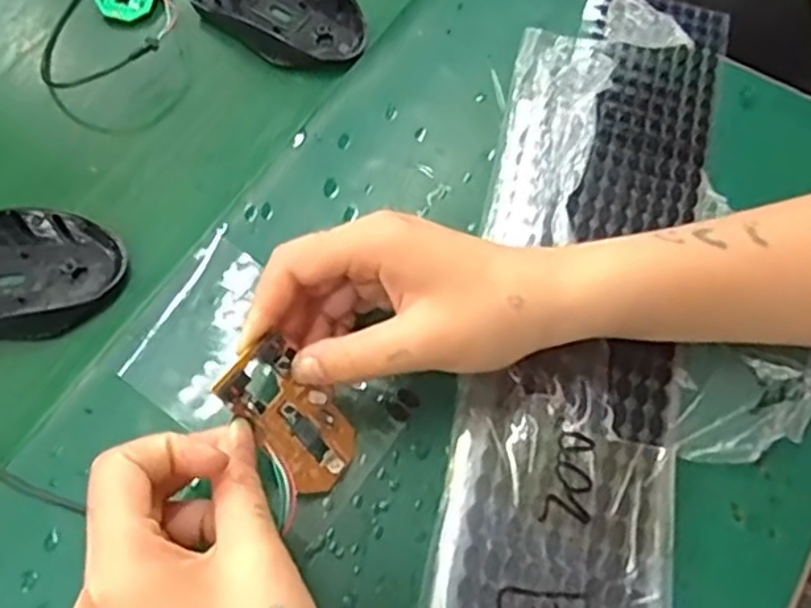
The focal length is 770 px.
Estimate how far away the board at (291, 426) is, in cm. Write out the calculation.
Opposite edges: (241, 356), (342, 480)
Actual size ≈ 6.7 cm
Apparent size = √((342 − 241)² + (480 − 356)²) = 160 px
Distance from the camera = focal length × actual size / apparent size = 770 × 6.7 / 160 = 32.2 cm
